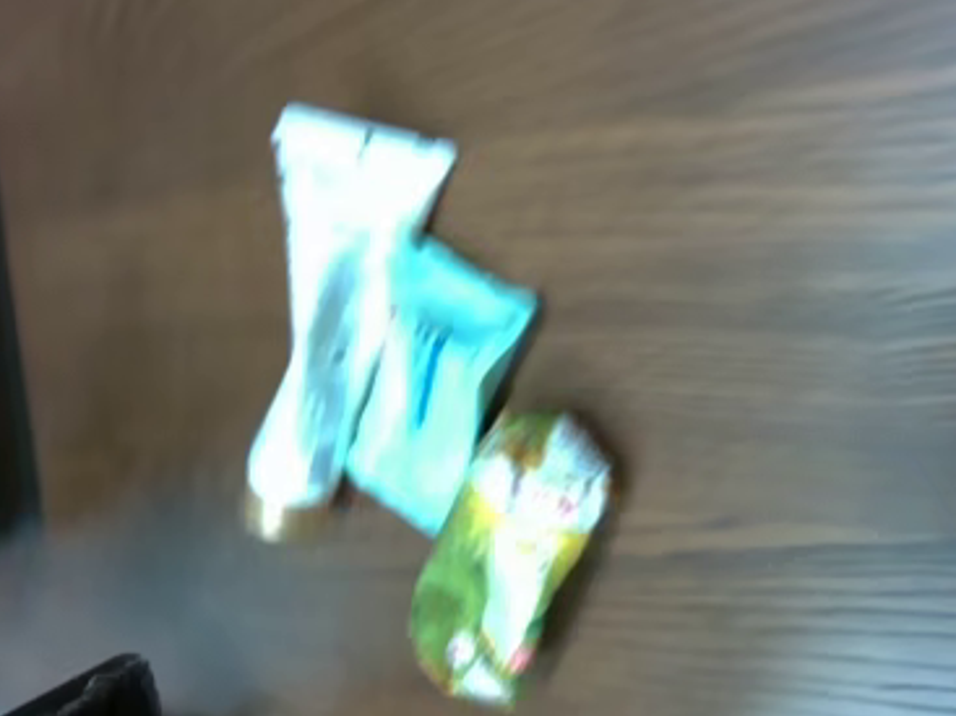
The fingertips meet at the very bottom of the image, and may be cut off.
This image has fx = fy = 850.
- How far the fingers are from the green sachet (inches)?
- 9.7 inches away.
